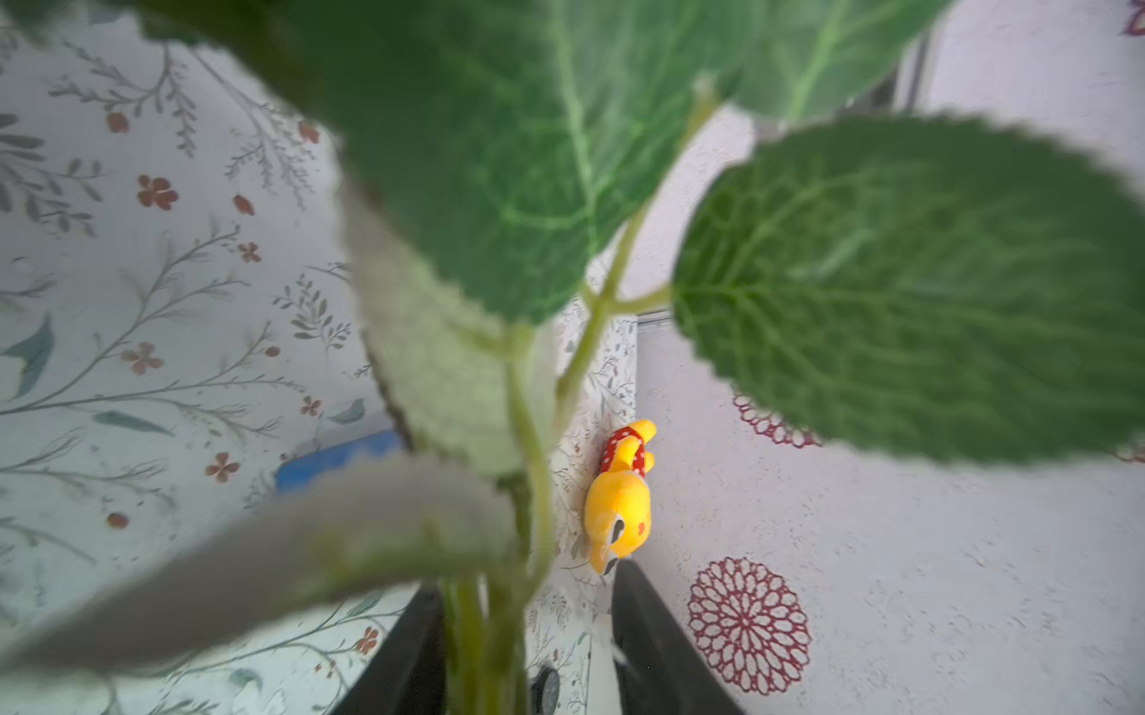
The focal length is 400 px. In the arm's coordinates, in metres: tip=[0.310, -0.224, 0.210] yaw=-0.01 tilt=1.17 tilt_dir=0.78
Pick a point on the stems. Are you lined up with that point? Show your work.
Stems: at (489, 644)
Going straight down, the gripper lands at: (198, 520)
Error right in the picture ≈ -0.033 m, after correcting for the viewing angle (in raw pixels, the point is right of the landing spot)
Error up in the picture ≈ 0.000 m
Picture right, in the arm's axes = (cos(yaw), sin(yaw)) = (cos(-0.01), sin(-0.01)) = (1.000, -0.010)
Picture up, in the arm's axes = (-sin(yaw), cos(yaw)) = (0.010, 1.000)
Move = error right · picture right + error up · picture up = -0.033 · (1.000, -0.010) + 0.000 · (0.010, 1.000) = (-0.033, 0.000) m
Goal = tip + move = (0.310, -0.224) + (-0.033, 0.000) = (0.277, -0.224) m
Distance to move = √((-0.033)² + 0.000²) = 0.033 m
Lined up (within 0.02 m)? 0.033 ≥ 0.02, so no
